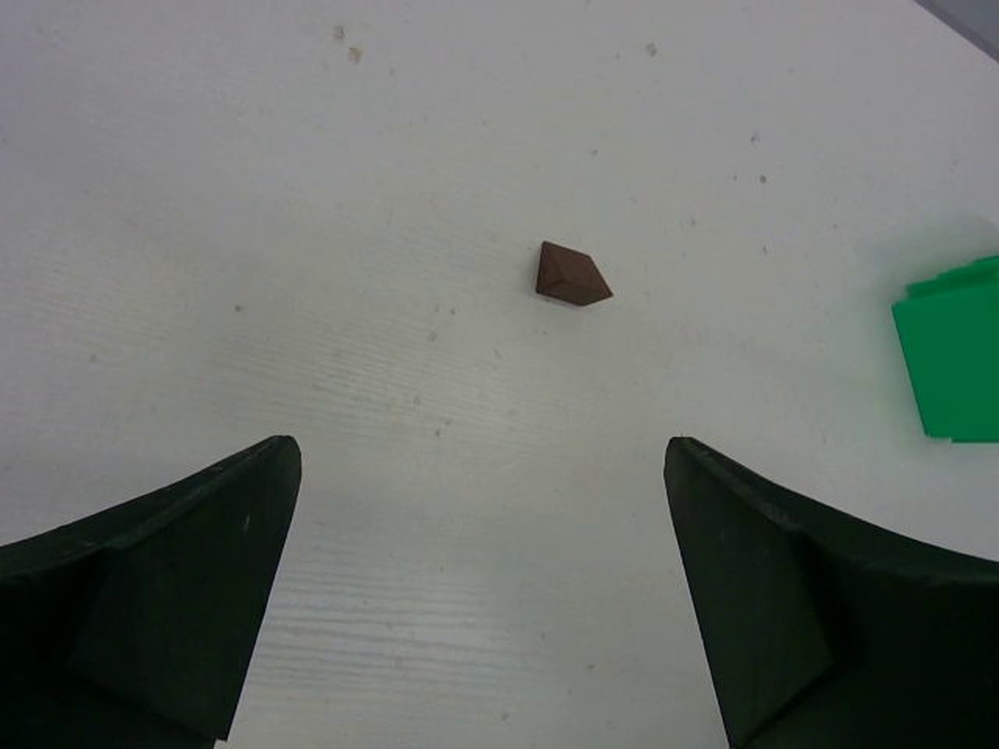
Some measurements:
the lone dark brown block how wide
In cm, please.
2.5 cm wide.
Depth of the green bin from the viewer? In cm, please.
Approximately 40.4 cm.
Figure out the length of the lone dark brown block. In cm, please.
around 3.8 cm
